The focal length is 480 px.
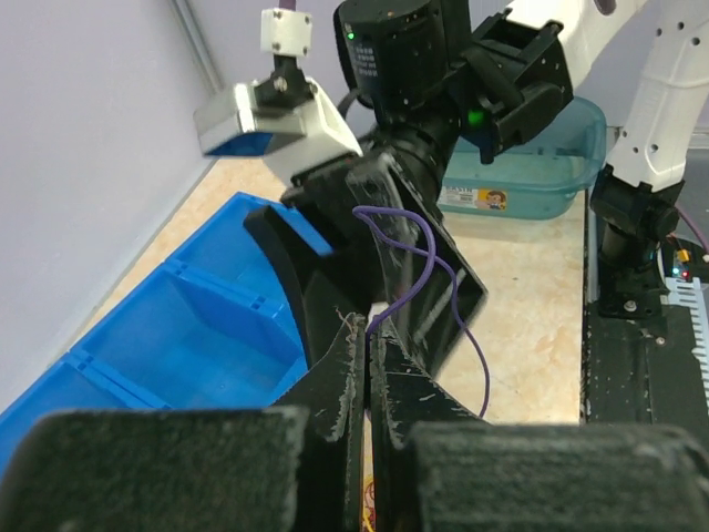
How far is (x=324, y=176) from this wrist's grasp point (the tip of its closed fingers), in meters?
0.117

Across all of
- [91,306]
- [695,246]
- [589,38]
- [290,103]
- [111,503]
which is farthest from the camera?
[91,306]

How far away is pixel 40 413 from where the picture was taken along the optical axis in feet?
1.766

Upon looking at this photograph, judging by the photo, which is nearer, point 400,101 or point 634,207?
point 400,101

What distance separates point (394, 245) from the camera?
0.227 meters

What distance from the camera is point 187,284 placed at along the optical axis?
0.612 metres

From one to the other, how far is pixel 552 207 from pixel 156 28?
74.3 cm

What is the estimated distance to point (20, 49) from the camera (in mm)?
649

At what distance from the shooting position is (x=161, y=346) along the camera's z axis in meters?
0.654

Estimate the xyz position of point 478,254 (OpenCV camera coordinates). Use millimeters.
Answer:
(178, -17, 684)

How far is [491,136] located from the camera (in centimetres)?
31.0

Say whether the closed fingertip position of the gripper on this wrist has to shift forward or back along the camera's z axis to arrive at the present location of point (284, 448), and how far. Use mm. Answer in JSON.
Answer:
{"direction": "back", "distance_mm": 115}

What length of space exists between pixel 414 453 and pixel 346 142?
21.9 centimetres

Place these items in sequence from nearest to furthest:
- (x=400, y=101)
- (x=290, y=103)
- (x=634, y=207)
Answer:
(x=290, y=103), (x=400, y=101), (x=634, y=207)

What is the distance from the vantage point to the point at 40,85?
2.220ft

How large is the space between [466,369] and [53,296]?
2.023ft

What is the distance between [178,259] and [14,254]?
244mm

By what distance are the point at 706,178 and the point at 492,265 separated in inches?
14.14

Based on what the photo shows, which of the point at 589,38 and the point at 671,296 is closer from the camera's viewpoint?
the point at 589,38

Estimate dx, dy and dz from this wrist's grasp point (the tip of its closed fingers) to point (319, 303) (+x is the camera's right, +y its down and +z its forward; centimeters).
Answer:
(-2.5, 0.2, 13.2)

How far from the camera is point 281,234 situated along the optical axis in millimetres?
274

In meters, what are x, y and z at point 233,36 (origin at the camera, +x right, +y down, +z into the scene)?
(-0.230, -0.437, 0.911)

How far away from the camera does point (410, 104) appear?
287 mm

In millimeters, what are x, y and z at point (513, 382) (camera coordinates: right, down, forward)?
(183, 134, 544)

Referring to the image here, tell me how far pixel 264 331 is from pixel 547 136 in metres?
0.581

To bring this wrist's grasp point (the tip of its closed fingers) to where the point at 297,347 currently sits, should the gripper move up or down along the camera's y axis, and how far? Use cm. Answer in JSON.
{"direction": "down", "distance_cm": 7.4}

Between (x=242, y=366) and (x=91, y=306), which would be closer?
(x=242, y=366)
